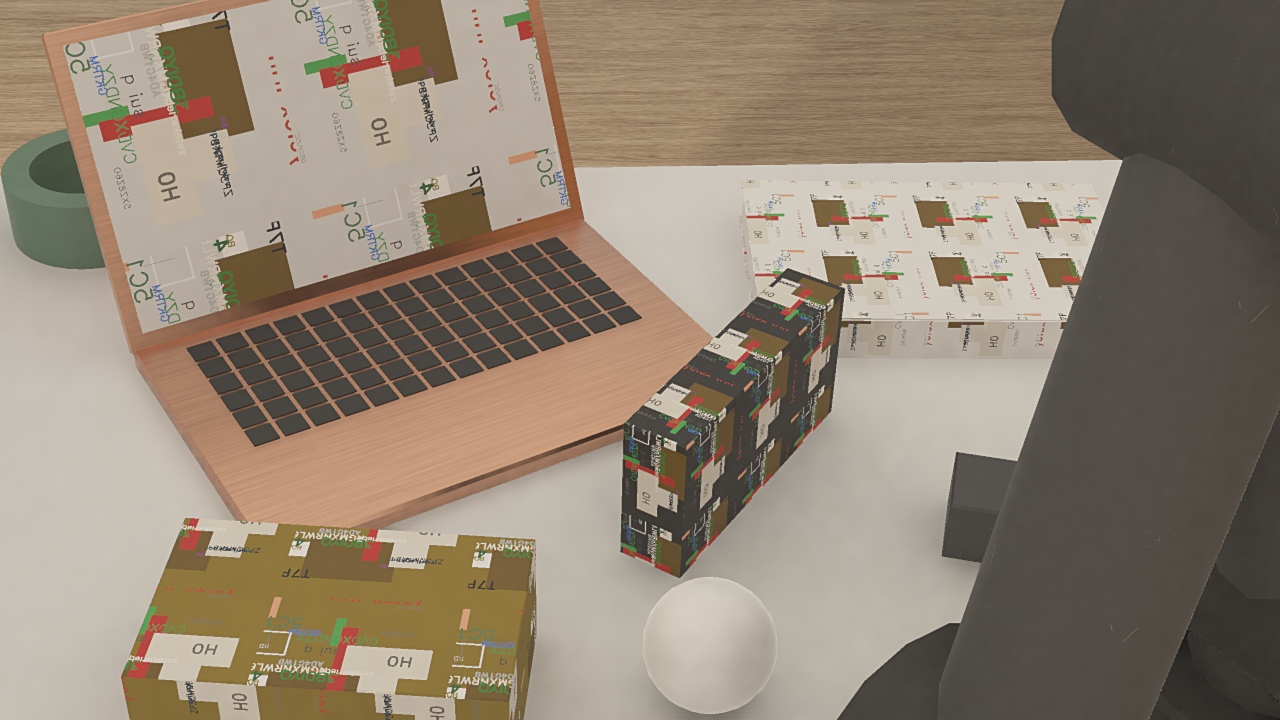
Question: I want to know how far the box at 335,626 is from the camera. Roughly is fine.
Answer: Around 842 millimeters

Question: Which one is closer up, the point at 346,515 or the ball at 709,645?
Answer: The ball at 709,645

Question: the depth at the point at 919,555? Roughly is fine.
Answer: Around 993 millimeters

Question: whats closer to the camera the point at 906,624 or the point at 493,137
Answer: The point at 906,624

